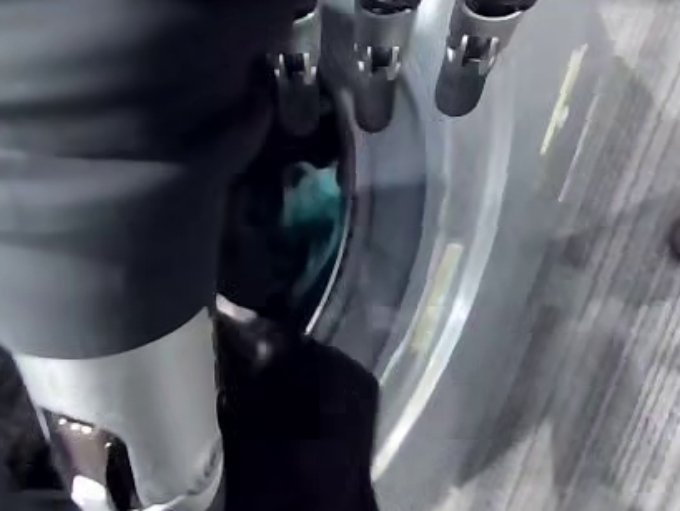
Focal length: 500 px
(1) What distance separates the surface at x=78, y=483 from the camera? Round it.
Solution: 3 in
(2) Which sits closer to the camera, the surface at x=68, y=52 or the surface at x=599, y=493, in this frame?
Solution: the surface at x=68, y=52
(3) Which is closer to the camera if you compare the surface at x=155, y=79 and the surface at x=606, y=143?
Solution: the surface at x=155, y=79
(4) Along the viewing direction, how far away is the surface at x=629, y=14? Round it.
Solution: 22 in
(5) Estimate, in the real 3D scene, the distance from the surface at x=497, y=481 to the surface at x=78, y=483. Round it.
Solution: 25 in
